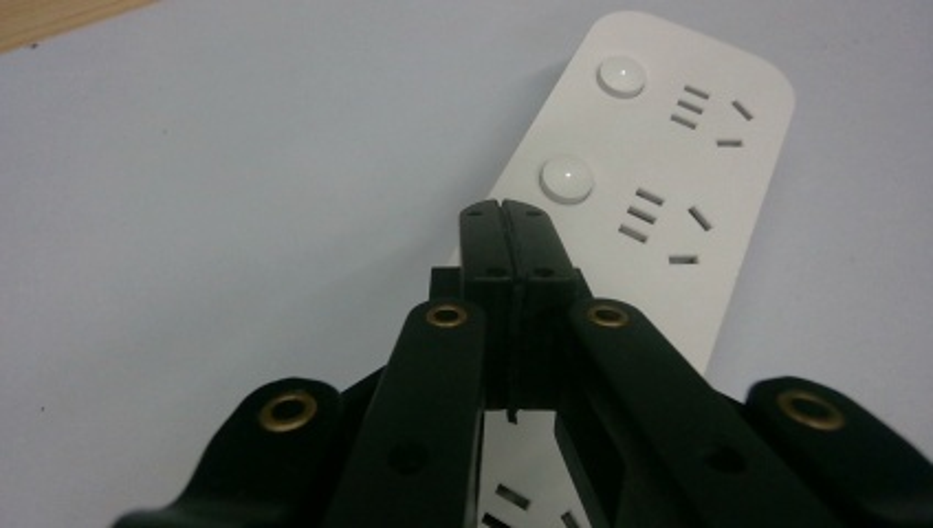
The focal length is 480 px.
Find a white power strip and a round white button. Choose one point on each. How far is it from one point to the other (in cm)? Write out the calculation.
White power strip: at (645, 157), depth: about 13.8 cm
Round white button: at (564, 172), depth: about 13.3 cm
Difference across the image: about 2.5 cm
Depth difference = 13.8 - 13.3 = 0.5 cm
Straight-line distance = sqrt(difference across the image^2 + depth difference^2) = sqrt(2.5^2 + 0.5^2) = 2.5 cm
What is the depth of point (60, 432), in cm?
13.4
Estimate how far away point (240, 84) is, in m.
0.18
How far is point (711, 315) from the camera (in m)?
0.12
